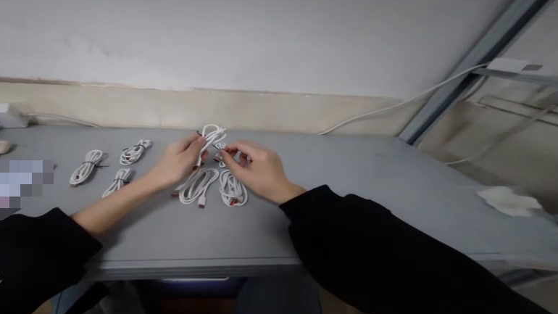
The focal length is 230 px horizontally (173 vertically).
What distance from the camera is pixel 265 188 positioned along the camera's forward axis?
310mm

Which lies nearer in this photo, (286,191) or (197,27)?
(286,191)

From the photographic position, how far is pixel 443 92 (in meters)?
0.630

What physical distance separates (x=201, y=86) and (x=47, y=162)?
0.350 meters

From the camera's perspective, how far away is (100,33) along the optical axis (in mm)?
339

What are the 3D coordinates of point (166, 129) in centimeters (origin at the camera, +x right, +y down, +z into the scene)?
(-27.3, -9.1, 51.1)

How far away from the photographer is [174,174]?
249mm

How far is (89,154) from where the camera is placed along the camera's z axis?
328 millimetres

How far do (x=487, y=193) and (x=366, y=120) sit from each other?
0.285m

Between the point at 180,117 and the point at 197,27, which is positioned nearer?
the point at 197,27

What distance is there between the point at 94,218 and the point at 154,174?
8.3 centimetres

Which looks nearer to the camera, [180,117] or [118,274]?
[118,274]

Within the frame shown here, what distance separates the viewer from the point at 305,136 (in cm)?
65.5

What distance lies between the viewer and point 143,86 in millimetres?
425

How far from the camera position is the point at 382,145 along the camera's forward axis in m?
0.682

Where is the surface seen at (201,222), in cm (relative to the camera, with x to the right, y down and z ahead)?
(-10.1, 11.4, 28.9)

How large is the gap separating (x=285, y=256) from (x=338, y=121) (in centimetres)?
47.1

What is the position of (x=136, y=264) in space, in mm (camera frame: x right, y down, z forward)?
(-152, 156, 222)

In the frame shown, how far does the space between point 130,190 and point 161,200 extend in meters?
0.088

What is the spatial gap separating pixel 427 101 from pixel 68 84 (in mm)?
820

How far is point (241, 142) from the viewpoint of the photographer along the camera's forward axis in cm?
31.4
